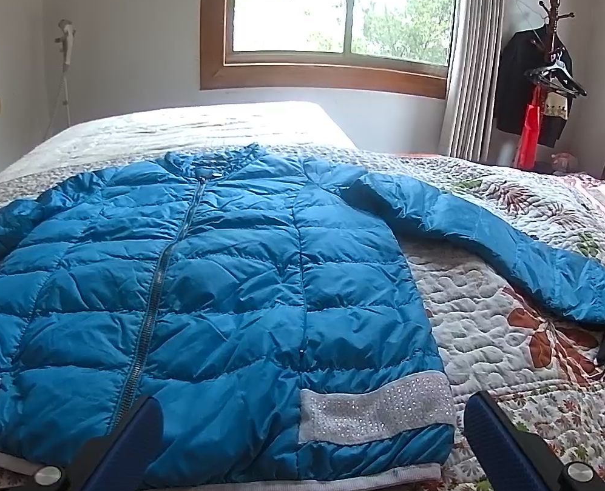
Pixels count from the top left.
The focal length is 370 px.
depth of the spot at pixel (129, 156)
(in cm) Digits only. 73.8
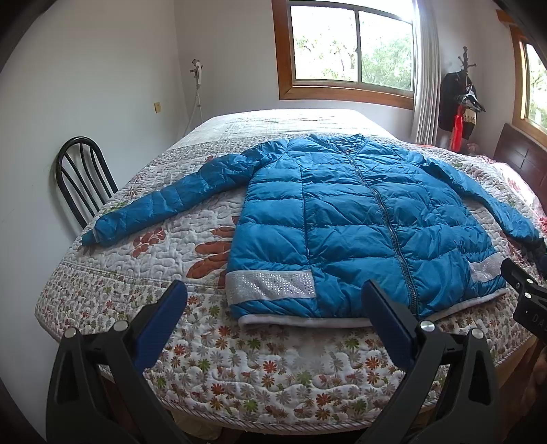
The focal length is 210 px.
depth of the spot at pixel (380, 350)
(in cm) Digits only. 16.0
